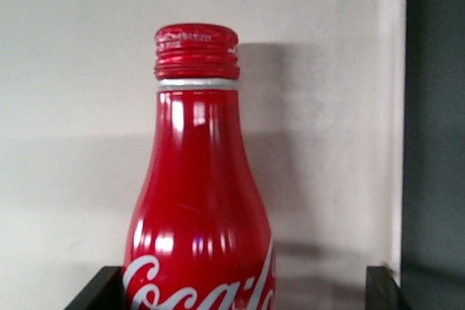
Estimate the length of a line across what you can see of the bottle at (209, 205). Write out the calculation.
Real span ≈ 4.3 cm
Opposite edges: (136, 205), (263, 205)
Span in pixels = 263 - 136 = 127 px
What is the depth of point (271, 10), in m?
0.170
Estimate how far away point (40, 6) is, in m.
0.201
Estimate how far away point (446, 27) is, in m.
0.156
